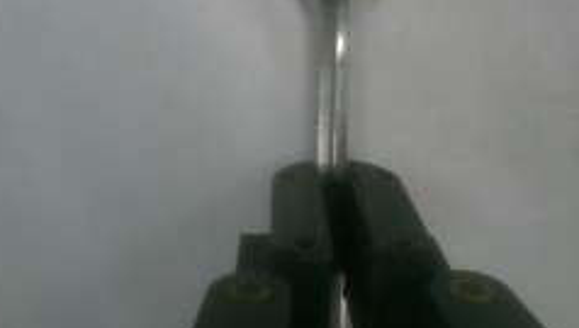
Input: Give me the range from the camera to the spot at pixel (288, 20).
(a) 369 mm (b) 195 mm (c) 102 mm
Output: c
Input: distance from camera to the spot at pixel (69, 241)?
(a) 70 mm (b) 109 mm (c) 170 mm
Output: b
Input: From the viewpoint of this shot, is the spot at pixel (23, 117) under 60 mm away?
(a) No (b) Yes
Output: a
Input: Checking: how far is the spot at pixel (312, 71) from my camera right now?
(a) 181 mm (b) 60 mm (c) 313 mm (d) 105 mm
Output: d
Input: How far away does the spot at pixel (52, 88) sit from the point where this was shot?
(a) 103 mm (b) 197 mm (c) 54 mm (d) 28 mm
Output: a
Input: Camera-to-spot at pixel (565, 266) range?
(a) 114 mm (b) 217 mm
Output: a
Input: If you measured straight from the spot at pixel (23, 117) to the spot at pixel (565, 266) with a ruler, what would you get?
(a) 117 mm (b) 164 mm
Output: a
